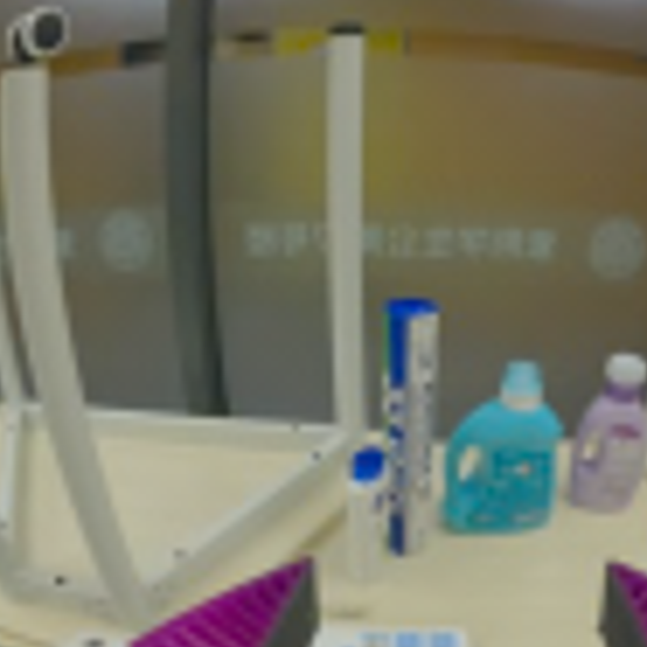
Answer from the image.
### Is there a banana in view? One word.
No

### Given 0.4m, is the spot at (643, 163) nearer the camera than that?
No

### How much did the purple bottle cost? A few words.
Can't tell from the photo

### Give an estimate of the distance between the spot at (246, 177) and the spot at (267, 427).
Just about 0.463m.

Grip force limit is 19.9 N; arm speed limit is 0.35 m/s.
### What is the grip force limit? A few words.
19.9 N

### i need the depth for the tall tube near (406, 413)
0.786m or so.

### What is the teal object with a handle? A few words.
A plastic jug-style bottle

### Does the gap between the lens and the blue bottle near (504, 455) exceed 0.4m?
Yes

